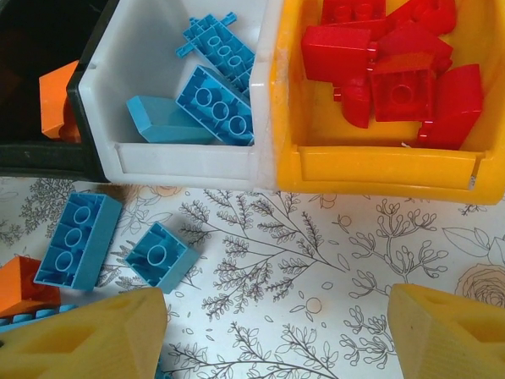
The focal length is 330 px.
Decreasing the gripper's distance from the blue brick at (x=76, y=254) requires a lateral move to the left.
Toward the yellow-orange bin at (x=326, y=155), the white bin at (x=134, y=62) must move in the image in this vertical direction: down.
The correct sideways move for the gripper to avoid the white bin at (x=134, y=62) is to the right.
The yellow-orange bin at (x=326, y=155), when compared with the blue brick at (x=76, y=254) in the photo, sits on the right.
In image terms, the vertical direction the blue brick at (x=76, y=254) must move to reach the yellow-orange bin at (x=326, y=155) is up.
